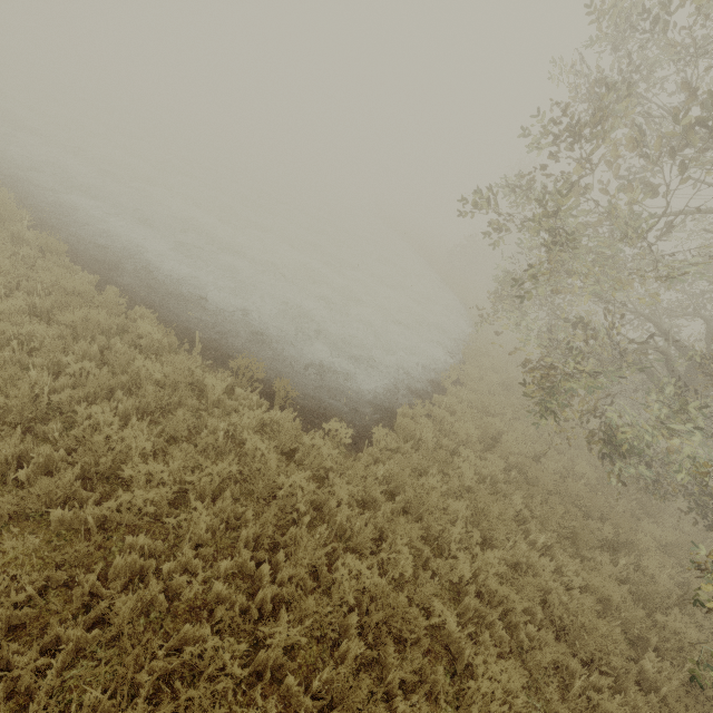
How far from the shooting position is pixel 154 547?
405 centimetres

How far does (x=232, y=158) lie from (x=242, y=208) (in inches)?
835

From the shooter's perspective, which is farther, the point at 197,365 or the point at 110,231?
the point at 110,231

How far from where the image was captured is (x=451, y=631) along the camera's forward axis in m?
4.57

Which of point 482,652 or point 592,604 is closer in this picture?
point 482,652

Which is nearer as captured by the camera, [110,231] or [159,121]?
[110,231]

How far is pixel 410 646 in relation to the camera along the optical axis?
4.33m

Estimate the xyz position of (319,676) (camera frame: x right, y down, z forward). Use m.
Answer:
(-0.36, 3.08, 3.42)

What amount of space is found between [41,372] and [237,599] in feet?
14.0

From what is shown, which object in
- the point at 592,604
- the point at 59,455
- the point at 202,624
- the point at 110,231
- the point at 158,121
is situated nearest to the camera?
the point at 202,624

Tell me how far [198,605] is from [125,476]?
165 cm

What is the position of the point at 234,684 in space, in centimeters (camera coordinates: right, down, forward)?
(-118, 317, 345)

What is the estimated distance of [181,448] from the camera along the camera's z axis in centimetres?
512

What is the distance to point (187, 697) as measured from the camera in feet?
9.66

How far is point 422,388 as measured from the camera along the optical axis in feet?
34.9

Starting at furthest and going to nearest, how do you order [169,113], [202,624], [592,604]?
[169,113] > [592,604] > [202,624]

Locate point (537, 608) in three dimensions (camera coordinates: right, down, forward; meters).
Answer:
(2.72, 3.80, 5.36)

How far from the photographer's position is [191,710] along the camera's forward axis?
307cm
